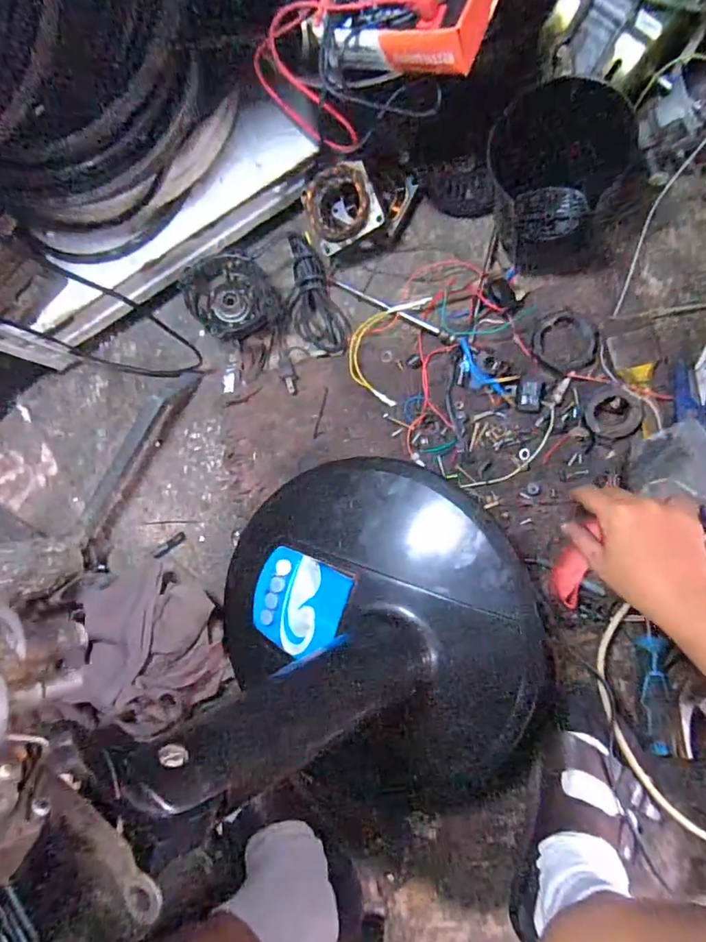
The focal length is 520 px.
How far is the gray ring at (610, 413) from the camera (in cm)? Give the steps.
Endpoints: (583, 413), (644, 413)
Actual size ≈ 6.2 cm
Size in pixels = 644 − 583 = 61 px
Depth = focal length × actual size ÷ size in pixels = 520 × 6.2 ÷ 61 = 52.9 cm
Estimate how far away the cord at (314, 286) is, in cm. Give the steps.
Endpoints: (288, 235), (341, 353)
Actual size ≈ 14.6 cm
Size in pixels = √((341 − 288)² + (353 − 235)²) = 129 px
Depth = focal length × actual size ÷ size in pixels = 520 × 14.6 ÷ 129 = 58.9 cm
